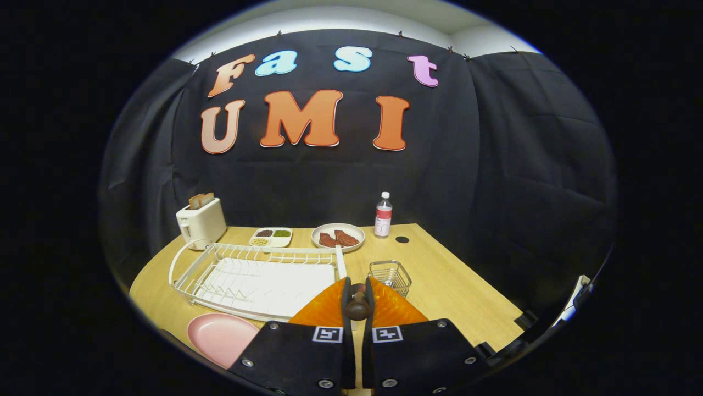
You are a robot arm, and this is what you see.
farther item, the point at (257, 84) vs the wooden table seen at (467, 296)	The point at (257, 84)
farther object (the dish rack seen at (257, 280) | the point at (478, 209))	The point at (478, 209)
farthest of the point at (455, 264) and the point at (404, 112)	The point at (404, 112)
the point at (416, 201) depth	86.0 cm
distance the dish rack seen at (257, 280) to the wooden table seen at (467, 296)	51.8 cm
